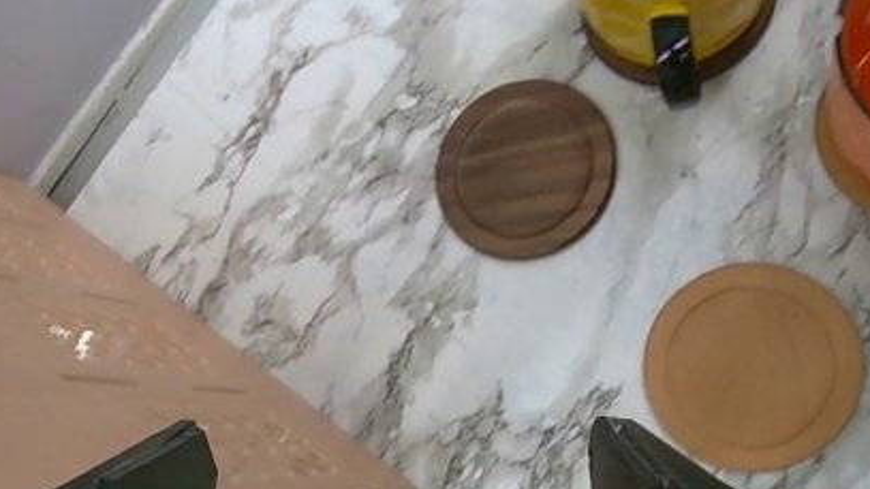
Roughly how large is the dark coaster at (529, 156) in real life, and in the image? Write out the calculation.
Actual size ≈ 8.9 cm
Edges: (437, 170), (614, 170)
Size in pixels = 614 − 437 = 177 px
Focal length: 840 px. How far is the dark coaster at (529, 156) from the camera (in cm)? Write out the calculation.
Distance from the camera = focal length × actual size / size in pixels = 840 × 8.9 / 177 = 42.2 cm
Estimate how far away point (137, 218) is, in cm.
49.7
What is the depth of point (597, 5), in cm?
33.2
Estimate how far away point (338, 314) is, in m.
0.441
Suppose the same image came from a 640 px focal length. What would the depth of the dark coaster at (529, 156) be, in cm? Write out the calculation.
Distance from the camera = focal length × actual size / size in pixels = 640 × 8.9 / 177 = 32.2 cm
